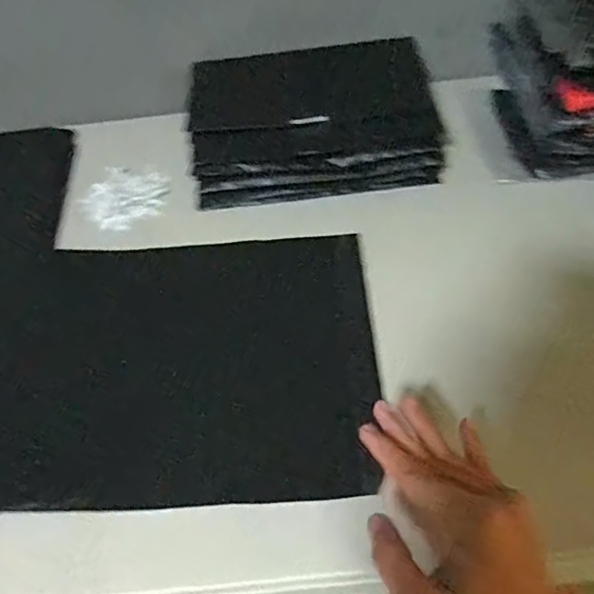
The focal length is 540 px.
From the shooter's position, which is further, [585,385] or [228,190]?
[228,190]

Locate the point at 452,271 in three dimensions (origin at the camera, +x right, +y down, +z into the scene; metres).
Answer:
(0.154, -0.025, 0.532)

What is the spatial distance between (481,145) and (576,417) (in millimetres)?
347

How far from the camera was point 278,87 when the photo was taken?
0.62 m

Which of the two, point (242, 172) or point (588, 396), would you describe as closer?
point (588, 396)

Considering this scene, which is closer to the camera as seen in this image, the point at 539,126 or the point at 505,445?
the point at 505,445

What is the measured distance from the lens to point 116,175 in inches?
25.64

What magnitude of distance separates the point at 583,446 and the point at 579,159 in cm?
33.0

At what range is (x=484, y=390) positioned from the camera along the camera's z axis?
1.479ft

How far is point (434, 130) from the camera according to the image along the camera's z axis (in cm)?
59.3

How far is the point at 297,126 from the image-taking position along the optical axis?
0.60 meters

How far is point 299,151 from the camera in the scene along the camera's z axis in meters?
0.60

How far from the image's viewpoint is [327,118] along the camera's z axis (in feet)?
2.00

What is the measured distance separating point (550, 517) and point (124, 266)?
44.7cm

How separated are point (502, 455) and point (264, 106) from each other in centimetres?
43.8

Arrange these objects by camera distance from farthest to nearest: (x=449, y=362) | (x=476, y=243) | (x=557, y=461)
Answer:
(x=476, y=243)
(x=449, y=362)
(x=557, y=461)

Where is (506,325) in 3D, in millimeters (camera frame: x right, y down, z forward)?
(192, 26, 491)

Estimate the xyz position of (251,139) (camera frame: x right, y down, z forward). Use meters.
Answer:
(-0.051, -0.175, 0.596)

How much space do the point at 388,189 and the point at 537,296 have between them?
200 millimetres

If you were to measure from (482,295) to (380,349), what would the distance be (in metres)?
0.12

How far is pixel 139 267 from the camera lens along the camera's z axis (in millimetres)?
559

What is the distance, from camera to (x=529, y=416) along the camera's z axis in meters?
0.43

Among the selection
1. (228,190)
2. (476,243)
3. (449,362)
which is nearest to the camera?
(449,362)
